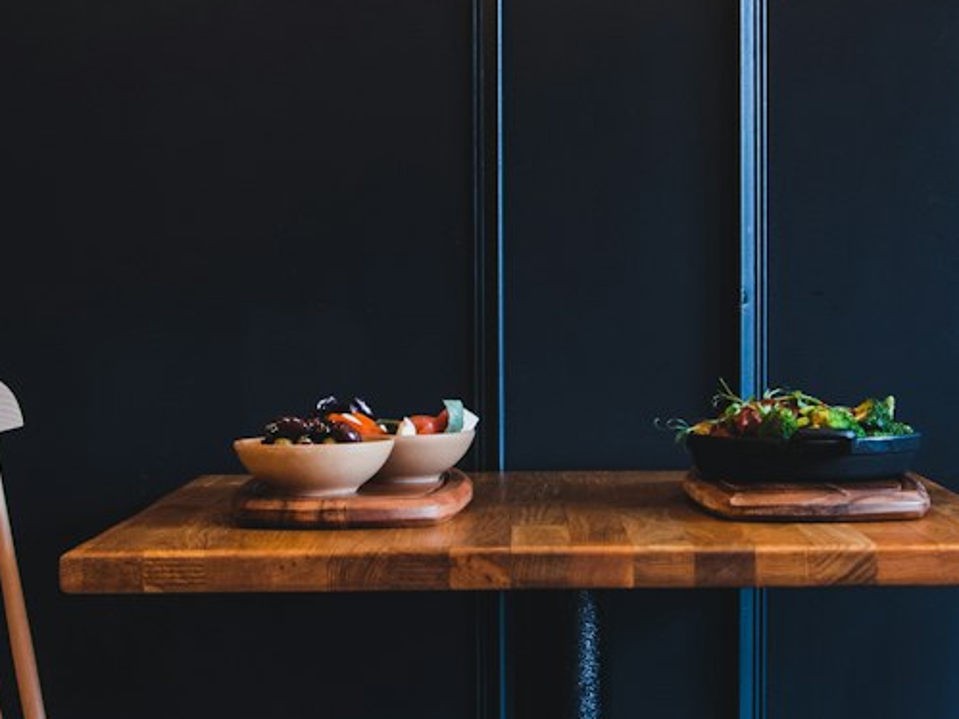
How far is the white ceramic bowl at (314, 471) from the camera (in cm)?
178.3
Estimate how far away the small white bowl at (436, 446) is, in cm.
186.6
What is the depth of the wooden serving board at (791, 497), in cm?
181.1
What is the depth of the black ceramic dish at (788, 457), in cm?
186.7
